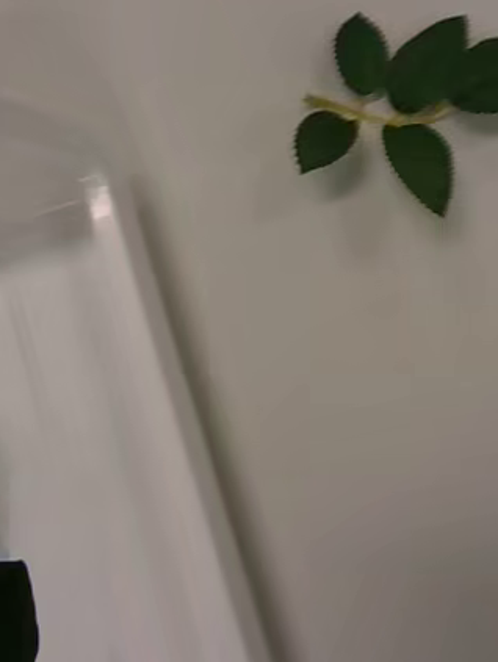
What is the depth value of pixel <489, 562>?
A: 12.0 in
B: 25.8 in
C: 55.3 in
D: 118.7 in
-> A: 12.0 in
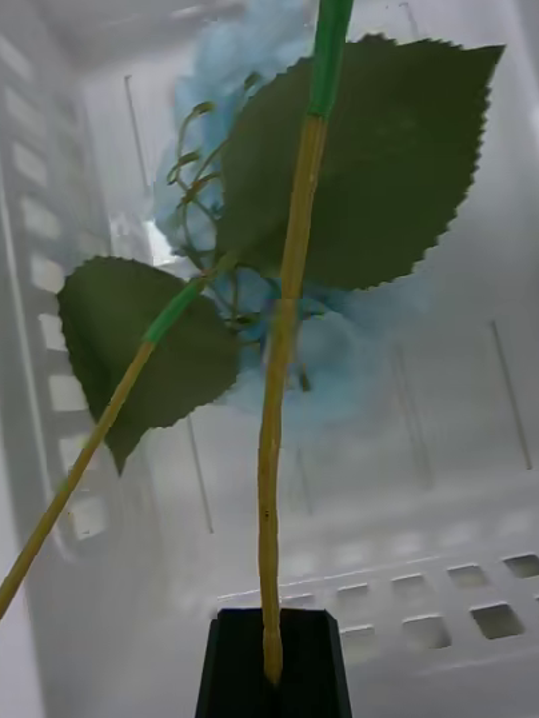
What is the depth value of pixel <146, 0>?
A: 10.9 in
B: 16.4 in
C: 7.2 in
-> A: 10.9 in
